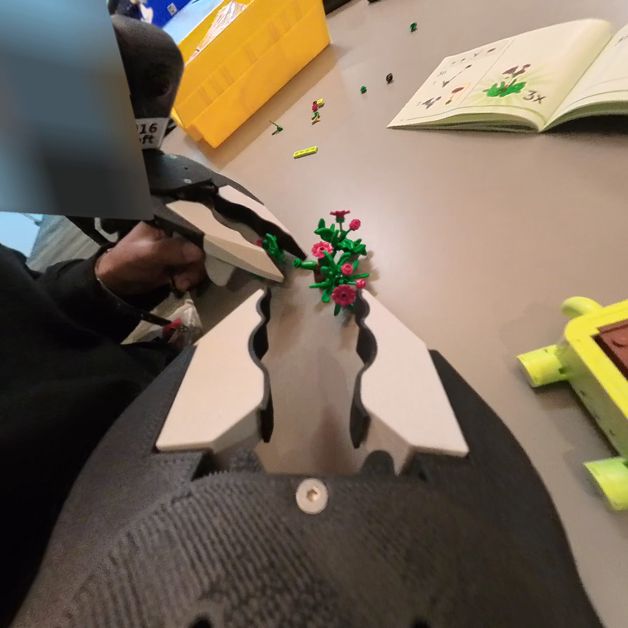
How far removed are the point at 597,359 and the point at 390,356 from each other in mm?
77

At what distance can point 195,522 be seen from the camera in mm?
46

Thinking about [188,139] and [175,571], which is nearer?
[175,571]

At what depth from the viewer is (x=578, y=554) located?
0.104 meters

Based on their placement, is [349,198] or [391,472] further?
[349,198]

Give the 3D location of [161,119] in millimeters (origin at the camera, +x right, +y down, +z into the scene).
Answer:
(-120, -153, 207)

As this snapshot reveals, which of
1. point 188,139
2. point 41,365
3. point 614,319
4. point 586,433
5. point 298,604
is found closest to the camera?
point 298,604

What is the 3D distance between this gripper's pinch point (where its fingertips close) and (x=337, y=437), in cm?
9.2

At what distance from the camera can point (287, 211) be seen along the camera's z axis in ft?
0.949

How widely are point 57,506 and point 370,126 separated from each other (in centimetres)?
41.6

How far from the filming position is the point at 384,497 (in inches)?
1.96

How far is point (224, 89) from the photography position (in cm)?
40.6

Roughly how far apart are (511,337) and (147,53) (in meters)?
0.275

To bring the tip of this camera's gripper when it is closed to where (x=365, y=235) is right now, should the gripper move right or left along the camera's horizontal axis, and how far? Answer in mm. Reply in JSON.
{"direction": "right", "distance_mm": 44}

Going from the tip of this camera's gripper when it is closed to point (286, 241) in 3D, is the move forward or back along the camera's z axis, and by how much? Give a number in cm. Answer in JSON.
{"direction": "forward", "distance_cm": 7.5}

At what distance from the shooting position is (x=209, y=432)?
6.5cm

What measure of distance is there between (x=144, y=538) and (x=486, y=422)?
7.7cm

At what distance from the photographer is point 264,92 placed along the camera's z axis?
43.9 centimetres

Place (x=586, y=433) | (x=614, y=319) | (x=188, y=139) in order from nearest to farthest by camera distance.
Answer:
1. (x=614, y=319)
2. (x=586, y=433)
3. (x=188, y=139)

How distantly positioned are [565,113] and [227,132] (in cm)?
45.1

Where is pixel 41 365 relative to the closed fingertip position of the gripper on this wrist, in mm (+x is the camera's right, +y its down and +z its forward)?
(-206, 54, 46)

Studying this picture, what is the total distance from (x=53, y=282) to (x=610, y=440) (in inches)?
16.72

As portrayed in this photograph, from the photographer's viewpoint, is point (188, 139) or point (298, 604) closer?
point (298, 604)

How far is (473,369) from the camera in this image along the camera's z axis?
0.484 ft

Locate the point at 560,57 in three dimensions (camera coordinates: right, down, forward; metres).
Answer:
(0.188, -0.195, 0.200)

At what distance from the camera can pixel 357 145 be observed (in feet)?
0.942

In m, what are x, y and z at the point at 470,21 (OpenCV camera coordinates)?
(0.175, -0.328, 0.296)
